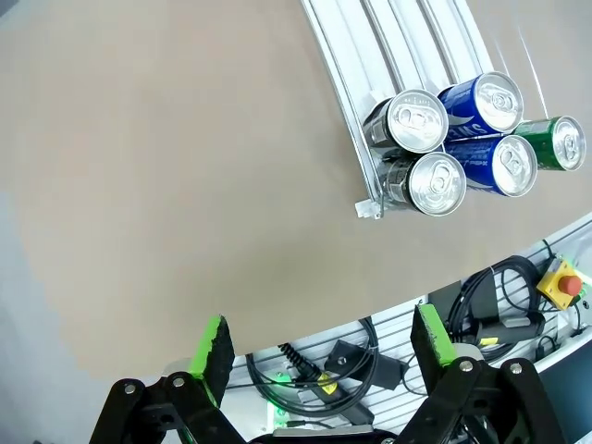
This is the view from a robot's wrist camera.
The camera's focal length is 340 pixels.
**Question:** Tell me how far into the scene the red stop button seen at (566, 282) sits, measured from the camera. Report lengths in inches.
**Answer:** It's roughly 18.3 in from the lens.

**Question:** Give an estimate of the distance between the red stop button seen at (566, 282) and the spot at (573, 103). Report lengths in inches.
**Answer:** Close to 12.6 in.

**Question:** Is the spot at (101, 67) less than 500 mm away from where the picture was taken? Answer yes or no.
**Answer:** yes

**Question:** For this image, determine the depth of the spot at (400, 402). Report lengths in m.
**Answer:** Depth: 0.591 m.

